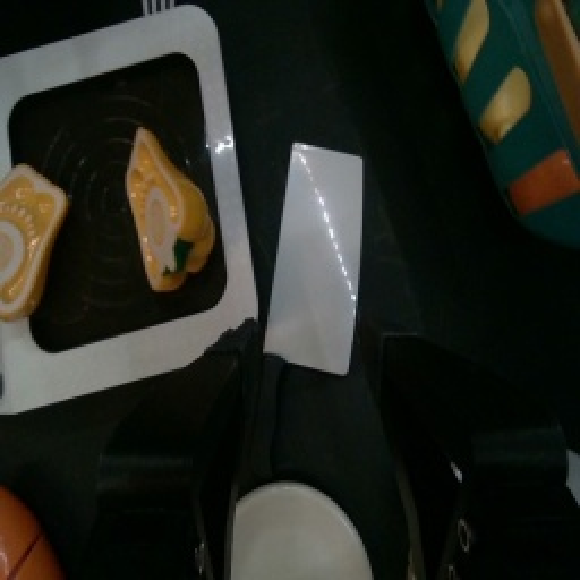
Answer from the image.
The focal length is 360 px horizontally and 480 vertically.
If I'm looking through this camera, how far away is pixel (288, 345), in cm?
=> around 20.3cm
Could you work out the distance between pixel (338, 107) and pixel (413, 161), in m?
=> around 0.053m
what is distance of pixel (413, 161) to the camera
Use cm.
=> around 22.0cm
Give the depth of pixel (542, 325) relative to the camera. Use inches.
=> around 8.3in
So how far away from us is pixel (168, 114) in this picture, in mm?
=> around 204mm
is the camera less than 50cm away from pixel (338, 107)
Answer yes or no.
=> yes
